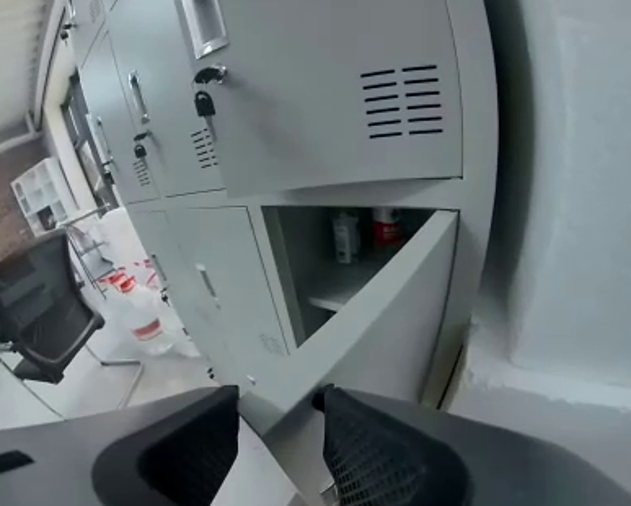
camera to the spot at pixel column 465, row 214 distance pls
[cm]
22.4 centimetres.
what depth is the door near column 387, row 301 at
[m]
0.134 metres.
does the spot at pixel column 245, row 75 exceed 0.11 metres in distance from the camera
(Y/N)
Y.
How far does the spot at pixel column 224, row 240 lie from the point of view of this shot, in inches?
17.6 inches.
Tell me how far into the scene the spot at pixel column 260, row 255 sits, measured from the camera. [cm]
41.5 centimetres.
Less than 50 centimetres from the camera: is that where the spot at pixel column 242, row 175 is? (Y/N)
Y.
